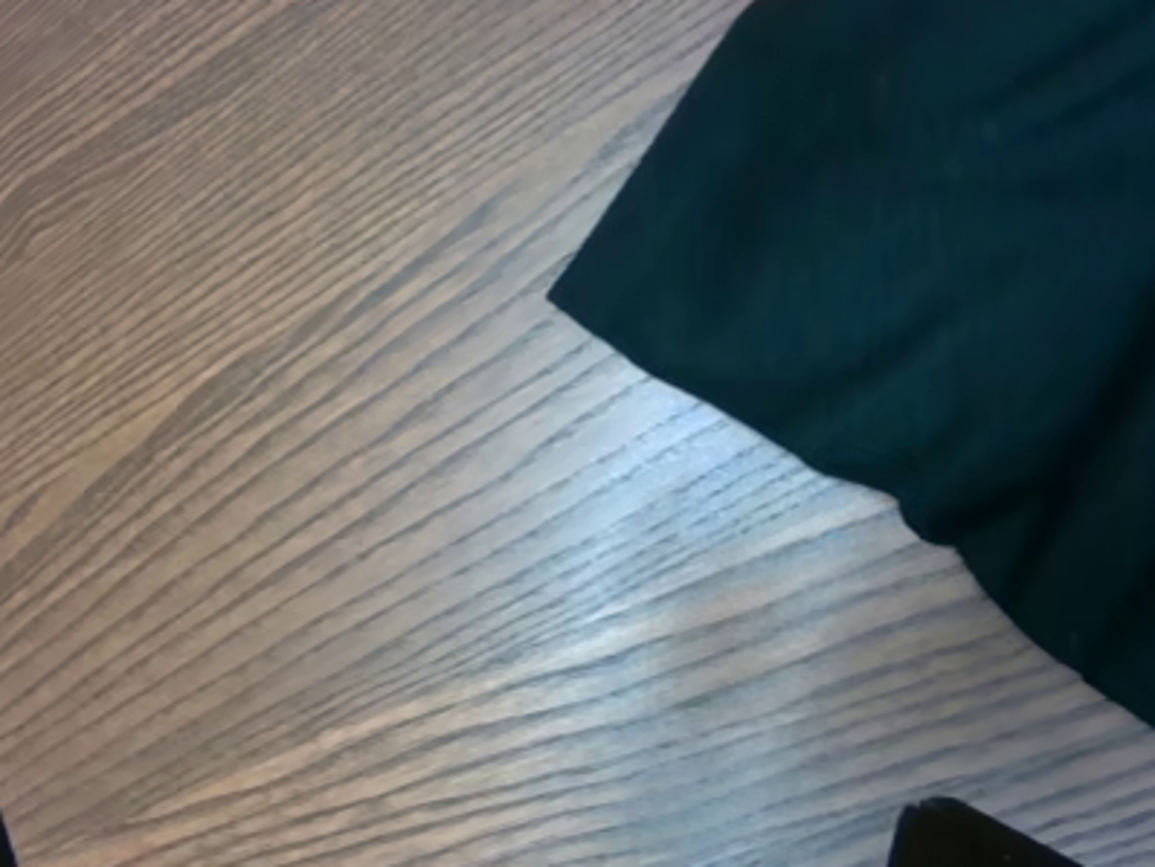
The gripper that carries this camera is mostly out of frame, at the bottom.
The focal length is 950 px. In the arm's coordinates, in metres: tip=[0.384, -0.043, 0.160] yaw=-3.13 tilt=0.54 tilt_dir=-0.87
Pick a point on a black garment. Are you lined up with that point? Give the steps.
Black garment: pixel (988, 245)
Where the gripper would land: (673, 617)
Gap right in the image ≈ 0.071 m
Gap up in the image ≈ 0.091 m
Image right, in the arm's axes = (cos(yaw), sin(yaw)) = (cos(-3.13), sin(-3.13)) = (-1.000, -0.012)
Image up, in the arm's axes = (-sin(yaw), cos(yaw)) = (0.012, -1.000)
Move = gap right × image right + gap up × image up = 0.071 × (-1.000, -0.012) + 0.091 × (0.012, -1.000) = (-0.070, -0.092) m
New position = tip + move = (0.384, -0.043) + (-0.070, -0.092) = (0.314, -0.135) m
Distance to move = √((-0.070)² + (-0.092)²) = 0.116 m
Lined up (within 0.02 m)? 0.116 ≥ 0.02, so no
